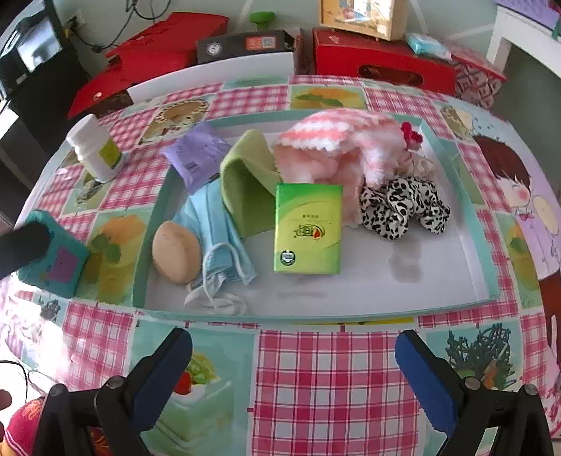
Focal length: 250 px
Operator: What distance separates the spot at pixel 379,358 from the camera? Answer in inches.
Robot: 5.7 in.
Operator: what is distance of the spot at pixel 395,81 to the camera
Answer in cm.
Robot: 42.3 cm.
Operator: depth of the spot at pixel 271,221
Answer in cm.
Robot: 20.8 cm.
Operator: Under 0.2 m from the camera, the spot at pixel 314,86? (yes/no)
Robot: No.
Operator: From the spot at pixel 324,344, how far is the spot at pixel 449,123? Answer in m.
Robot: 0.368 m.
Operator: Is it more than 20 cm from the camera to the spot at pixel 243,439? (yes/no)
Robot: No.
